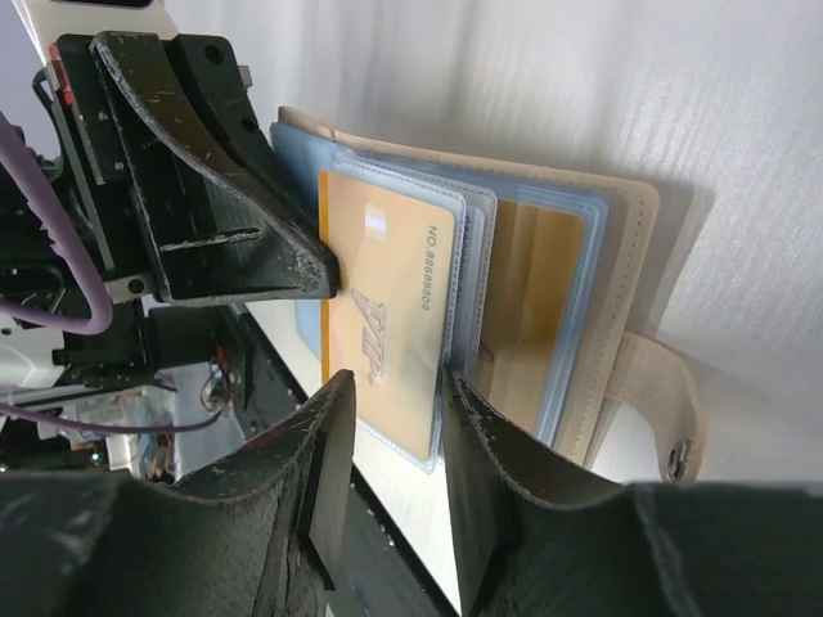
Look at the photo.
Measured from the fingertips, the thin tan credit card at <390, 238> is four centimetres away.
